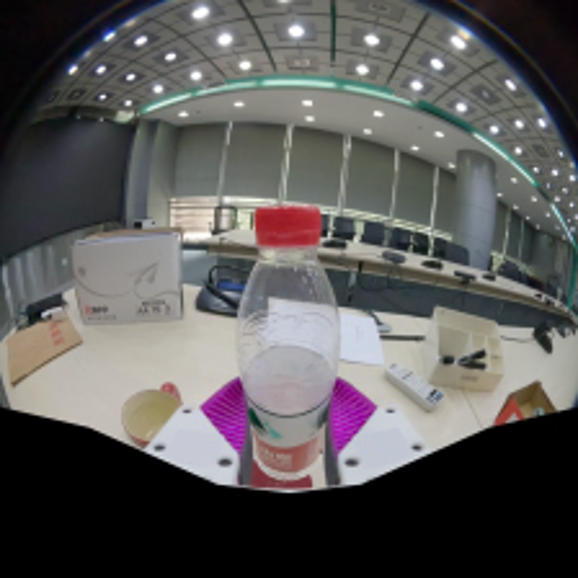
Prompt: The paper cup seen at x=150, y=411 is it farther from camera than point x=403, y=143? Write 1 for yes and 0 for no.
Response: 0

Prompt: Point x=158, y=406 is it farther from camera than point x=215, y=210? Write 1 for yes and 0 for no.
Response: 0

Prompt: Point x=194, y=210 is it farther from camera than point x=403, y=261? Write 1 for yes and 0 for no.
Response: 1

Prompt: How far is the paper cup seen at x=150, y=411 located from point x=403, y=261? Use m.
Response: approximately 1.83m

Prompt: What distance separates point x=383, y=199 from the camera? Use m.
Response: approximately 4.84m

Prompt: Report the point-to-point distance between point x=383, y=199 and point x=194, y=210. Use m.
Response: approximately 4.46m

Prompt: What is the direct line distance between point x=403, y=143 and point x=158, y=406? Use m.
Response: approximately 5.69m

